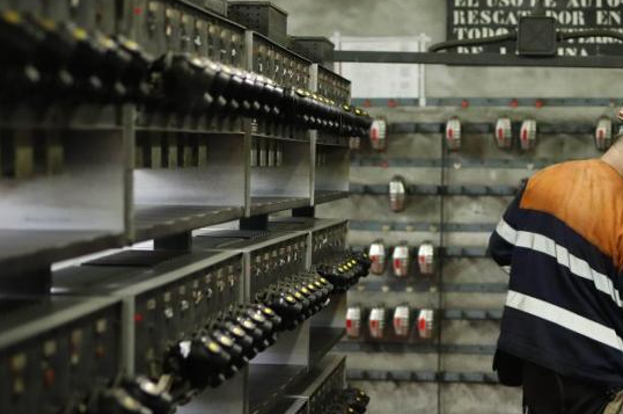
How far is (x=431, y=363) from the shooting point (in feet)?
25.9

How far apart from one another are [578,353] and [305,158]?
1.53m

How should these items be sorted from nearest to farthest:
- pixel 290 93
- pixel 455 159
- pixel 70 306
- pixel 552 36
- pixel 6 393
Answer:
1. pixel 6 393
2. pixel 70 306
3. pixel 290 93
4. pixel 552 36
5. pixel 455 159

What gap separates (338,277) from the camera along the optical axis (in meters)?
5.57

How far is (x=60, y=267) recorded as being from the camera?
11.9ft

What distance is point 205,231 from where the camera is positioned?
5.16 meters

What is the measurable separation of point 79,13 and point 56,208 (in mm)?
480

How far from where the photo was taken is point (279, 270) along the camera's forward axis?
4729 mm

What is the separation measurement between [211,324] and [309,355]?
1898mm

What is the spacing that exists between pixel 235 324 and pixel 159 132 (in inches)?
21.6

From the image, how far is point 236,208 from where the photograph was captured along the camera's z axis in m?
4.16

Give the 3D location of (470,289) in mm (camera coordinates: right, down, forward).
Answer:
(925, 477, 7835)

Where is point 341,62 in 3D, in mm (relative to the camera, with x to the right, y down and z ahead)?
(157, -756, 7157)

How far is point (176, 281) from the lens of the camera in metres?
3.27

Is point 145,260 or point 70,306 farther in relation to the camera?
point 145,260

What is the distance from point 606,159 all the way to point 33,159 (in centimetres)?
294

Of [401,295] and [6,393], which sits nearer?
[6,393]

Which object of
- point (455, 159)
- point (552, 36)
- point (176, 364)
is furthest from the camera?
point (455, 159)

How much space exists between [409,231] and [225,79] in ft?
14.7

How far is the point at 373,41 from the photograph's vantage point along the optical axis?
26.7 feet

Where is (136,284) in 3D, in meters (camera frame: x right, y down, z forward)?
(-0.39, 0.17, 3.03)

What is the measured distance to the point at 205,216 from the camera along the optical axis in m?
3.74
